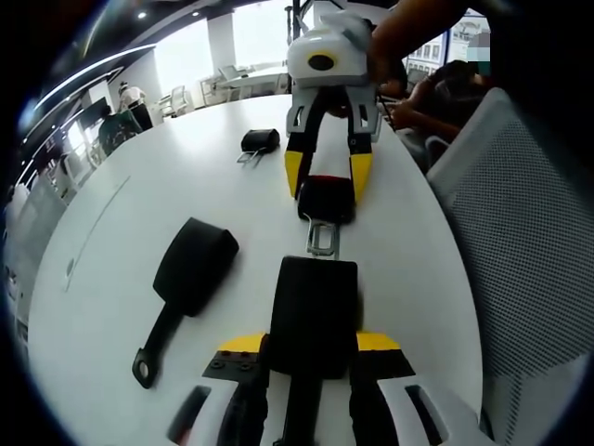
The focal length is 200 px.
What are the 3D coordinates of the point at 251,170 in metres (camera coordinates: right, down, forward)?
(-0.071, -0.085, 0.240)

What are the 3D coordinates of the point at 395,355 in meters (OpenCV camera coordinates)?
(0.041, 0.055, 0.071)

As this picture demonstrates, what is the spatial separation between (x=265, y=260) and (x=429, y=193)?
20.5 centimetres

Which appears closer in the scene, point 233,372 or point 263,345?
point 233,372

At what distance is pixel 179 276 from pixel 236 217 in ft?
0.28

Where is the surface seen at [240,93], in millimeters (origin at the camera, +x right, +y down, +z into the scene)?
(-636, -1388, 1466)

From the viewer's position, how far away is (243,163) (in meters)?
0.25

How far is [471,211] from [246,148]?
0.31 m

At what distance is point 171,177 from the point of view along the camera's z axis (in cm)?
25.2

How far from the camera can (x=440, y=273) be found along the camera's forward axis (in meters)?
0.14

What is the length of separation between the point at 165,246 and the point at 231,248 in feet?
0.29

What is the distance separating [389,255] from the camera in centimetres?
15.8

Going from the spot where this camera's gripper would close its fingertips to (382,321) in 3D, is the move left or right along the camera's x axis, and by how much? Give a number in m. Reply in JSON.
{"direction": "right", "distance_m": 0.052}

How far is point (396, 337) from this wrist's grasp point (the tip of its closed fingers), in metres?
0.06

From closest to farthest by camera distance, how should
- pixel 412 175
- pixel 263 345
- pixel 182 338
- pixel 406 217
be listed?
1. pixel 263 345
2. pixel 182 338
3. pixel 406 217
4. pixel 412 175

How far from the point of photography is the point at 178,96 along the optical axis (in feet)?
6.94

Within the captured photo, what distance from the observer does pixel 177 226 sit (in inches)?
7.41

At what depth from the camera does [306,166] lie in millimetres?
198

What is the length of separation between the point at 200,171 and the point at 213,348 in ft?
0.79

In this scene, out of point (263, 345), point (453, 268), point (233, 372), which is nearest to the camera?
point (233, 372)

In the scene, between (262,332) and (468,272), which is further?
(468,272)

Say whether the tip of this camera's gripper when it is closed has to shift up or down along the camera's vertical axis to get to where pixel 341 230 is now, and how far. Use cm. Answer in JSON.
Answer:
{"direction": "up", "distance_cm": 6.3}

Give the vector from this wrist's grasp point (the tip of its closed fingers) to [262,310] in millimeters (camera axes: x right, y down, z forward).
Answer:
(-36, -3, 19)

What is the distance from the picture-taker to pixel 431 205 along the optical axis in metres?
0.19

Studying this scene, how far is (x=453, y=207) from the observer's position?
19.2 cm

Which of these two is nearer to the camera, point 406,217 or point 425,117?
point 406,217

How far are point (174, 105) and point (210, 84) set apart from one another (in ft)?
2.69
